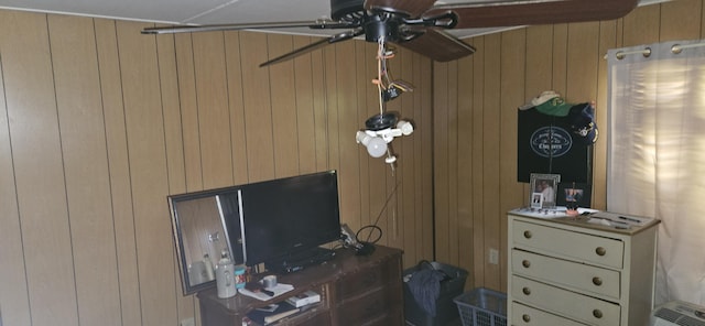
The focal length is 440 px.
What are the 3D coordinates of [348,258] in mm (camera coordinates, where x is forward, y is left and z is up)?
(2879, 25, -619)

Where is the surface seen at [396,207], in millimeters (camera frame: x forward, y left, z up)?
(3662, -360, -369)

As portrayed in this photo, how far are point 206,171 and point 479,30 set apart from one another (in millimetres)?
2115

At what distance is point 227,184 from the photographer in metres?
2.70

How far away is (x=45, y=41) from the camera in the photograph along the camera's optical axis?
6.81ft

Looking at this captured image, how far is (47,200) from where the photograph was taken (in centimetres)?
212

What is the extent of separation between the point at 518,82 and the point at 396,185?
1.23m

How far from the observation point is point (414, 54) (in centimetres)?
366

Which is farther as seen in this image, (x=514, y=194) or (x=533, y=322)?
(x=514, y=194)

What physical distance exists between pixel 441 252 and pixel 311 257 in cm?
155

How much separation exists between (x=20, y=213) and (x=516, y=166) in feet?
9.83

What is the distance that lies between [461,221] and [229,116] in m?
2.10

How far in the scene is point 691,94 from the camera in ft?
7.76

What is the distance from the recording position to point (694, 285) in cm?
242

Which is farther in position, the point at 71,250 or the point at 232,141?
the point at 232,141

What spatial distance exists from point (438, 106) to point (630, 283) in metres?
1.95

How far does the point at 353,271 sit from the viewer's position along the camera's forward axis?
2678 mm

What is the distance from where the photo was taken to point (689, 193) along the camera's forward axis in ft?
7.93

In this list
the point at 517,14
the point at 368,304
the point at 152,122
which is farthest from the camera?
the point at 368,304

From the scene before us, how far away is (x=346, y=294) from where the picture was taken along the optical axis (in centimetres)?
269

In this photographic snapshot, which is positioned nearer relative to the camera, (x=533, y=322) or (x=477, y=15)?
(x=477, y=15)

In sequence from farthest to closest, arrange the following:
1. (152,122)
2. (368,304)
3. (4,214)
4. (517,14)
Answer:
1. (368,304)
2. (152,122)
3. (4,214)
4. (517,14)

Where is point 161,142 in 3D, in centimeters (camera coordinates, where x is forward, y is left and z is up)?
(243, 105, 11)
